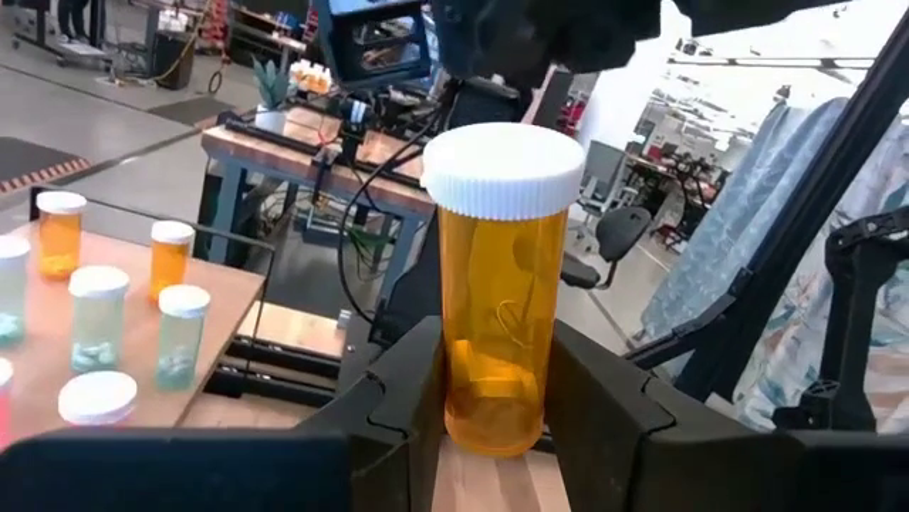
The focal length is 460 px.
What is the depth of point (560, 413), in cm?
8.7
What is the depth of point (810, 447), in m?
0.035
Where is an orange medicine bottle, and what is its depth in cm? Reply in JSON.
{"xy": [503, 168], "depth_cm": 7.4}
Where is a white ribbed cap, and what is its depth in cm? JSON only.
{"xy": [172, 232], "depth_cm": 34.7}
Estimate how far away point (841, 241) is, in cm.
68.9
